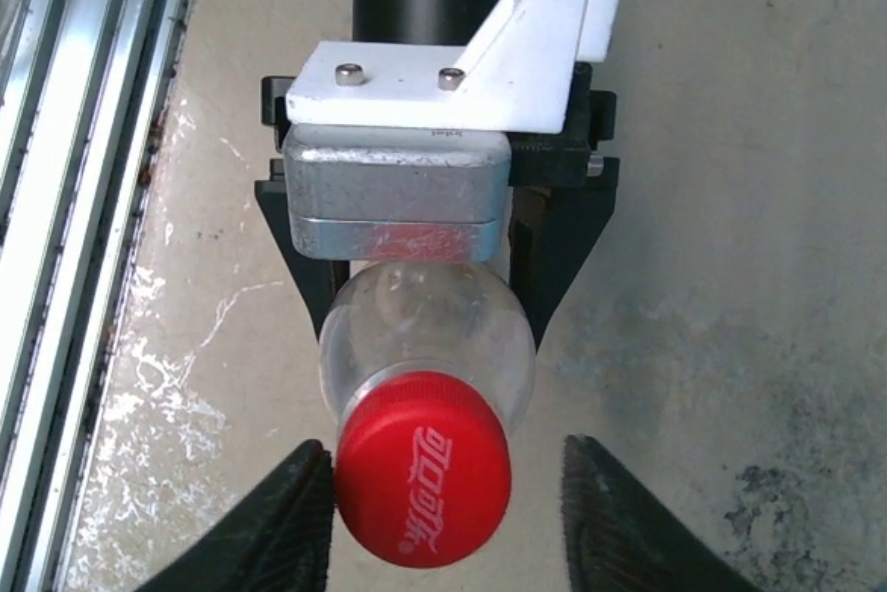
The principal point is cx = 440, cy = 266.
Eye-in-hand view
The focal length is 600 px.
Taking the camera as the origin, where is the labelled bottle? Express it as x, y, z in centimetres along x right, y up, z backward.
-0.5, -1.7, -10.7
